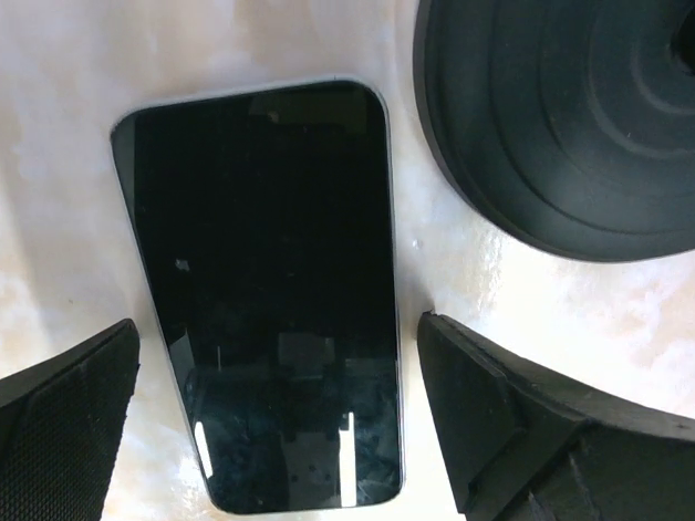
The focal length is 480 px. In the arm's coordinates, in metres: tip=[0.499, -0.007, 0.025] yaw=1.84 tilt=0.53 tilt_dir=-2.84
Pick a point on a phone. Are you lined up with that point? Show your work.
Phone: pixel (255, 170)
Where the gripper would land: (284, 327)
Offset right in the picture ≈ -0.007 m
Offset up in the picture ≈ 0.050 m
Picture right, in the arm's axes = (cos(yaw), sin(yaw)) = (cos(1.84), sin(1.84)) = (-0.266, 0.964)
Picture up, in the arm's axes = (-sin(yaw), cos(yaw)) = (-0.964, -0.266)
Move = offset right × picture right + offset up × picture up = -0.007 × (-0.266, 0.964) + 0.050 × (-0.964, -0.266) = (-0.046, -0.020) m
New position = tip + move = (0.499, -0.007) + (-0.046, -0.020) = (0.453, -0.027) m
Distance to move = √((-0.046)² + (-0.020)²) = 0.050 m
Lined up (within 0.02 m)? 0.050 ≥ 0.02, so no
